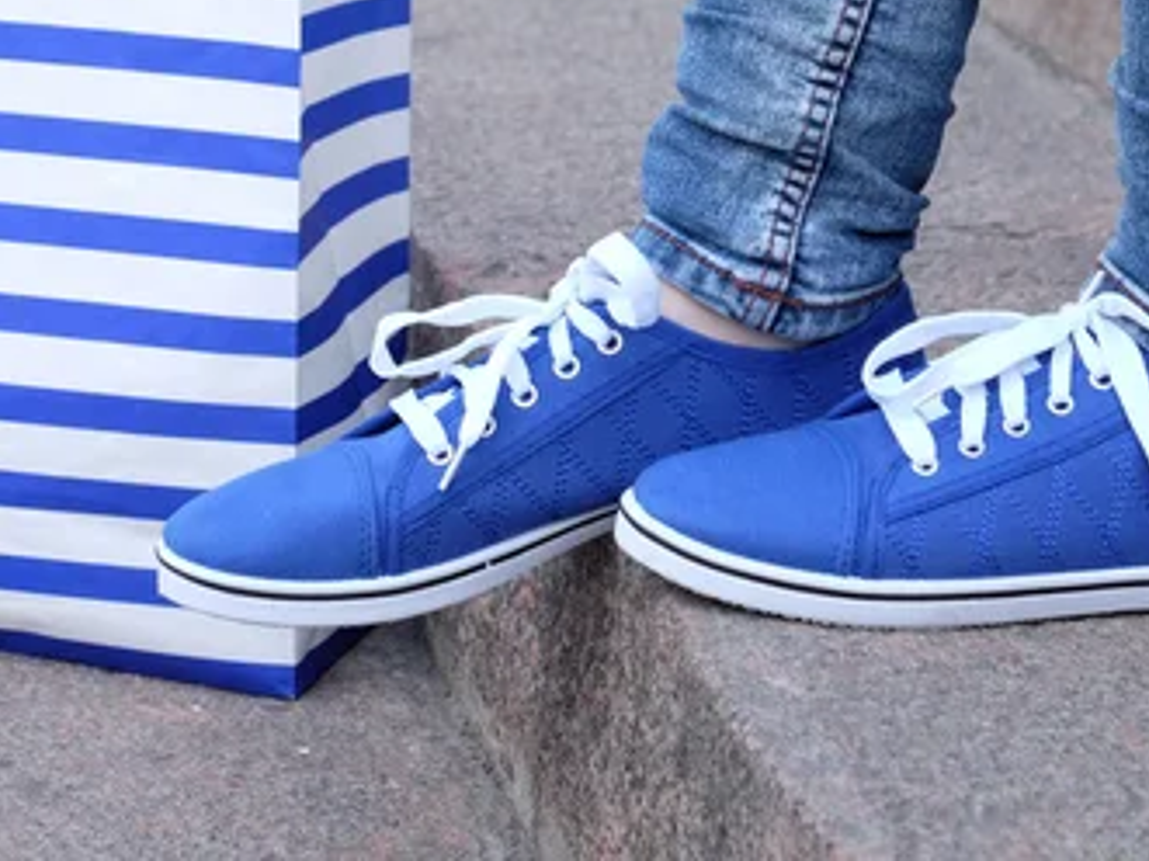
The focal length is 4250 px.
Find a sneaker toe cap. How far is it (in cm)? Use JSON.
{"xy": [761, 498], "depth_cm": 134.4}
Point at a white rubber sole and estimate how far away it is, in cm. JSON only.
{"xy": [1004, 591], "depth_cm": 134.0}
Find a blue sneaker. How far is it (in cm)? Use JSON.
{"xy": [1046, 491], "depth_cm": 134.1}
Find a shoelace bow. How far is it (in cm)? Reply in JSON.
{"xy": [1029, 355], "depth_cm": 135.9}
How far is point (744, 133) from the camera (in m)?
1.391
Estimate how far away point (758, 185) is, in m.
1.391
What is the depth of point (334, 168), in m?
1.543
